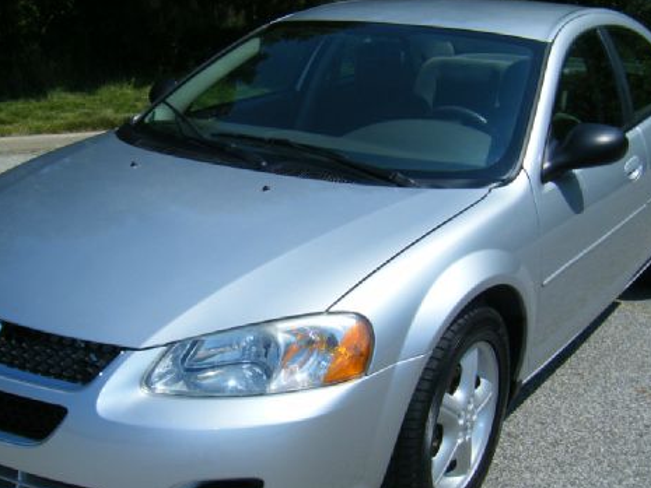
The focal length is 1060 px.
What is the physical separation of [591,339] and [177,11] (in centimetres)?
869

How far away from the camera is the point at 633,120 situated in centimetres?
478

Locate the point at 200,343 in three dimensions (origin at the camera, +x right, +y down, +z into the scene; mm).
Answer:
(-329, 263, 2793)

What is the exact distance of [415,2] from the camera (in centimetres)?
487

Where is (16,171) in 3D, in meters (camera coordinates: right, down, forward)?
(-1.20, -0.28, 4.10)

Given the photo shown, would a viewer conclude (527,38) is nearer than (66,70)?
Yes

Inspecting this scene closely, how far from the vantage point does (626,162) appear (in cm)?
449

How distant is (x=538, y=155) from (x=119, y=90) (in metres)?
9.59

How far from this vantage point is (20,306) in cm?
290

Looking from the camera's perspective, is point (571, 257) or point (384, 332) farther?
point (571, 257)

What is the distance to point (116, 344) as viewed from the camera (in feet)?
9.07

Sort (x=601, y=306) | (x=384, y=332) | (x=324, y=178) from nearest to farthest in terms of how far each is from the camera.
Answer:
(x=384, y=332), (x=324, y=178), (x=601, y=306)

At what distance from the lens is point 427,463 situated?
317cm

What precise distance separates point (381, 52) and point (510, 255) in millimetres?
1244

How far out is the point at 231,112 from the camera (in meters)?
4.32

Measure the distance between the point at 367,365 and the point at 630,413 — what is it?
1933 millimetres

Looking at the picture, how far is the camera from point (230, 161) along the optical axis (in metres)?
3.86

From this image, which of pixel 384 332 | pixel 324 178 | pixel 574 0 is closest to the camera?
pixel 384 332

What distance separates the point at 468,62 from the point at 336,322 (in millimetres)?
1706

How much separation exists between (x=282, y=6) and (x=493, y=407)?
1026 cm

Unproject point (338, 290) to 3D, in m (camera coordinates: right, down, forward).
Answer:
(0.03, 0.13, 2.94)

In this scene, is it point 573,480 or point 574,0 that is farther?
point 574,0

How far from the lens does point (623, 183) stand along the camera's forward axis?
4.43 meters
